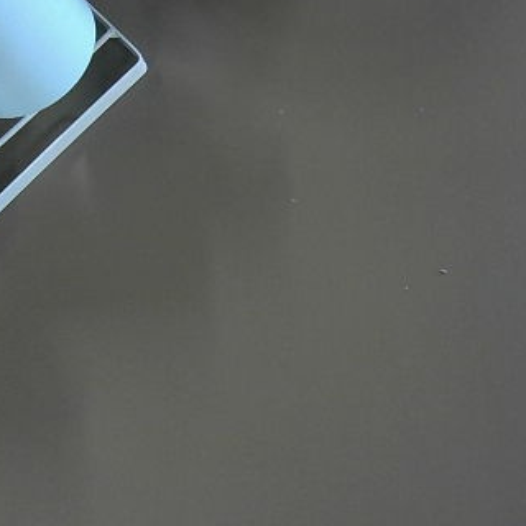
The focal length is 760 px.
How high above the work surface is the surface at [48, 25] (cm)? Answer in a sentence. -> Relative to the work surface, the height of the surface at [48, 25] is 11.7 cm.
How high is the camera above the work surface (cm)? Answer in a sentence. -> The camera is 41.7 cm above the work surface.
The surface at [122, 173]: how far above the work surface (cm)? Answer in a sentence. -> The surface at [122, 173] is 0.0 cm above the work surface.
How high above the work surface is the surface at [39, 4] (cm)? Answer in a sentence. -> Measured up from the work surface, the surface at [39, 4] is at 12.6 cm.
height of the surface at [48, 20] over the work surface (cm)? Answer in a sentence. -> Relative to the work surface, the height of the surface at [48, 20] is 11.8 cm.
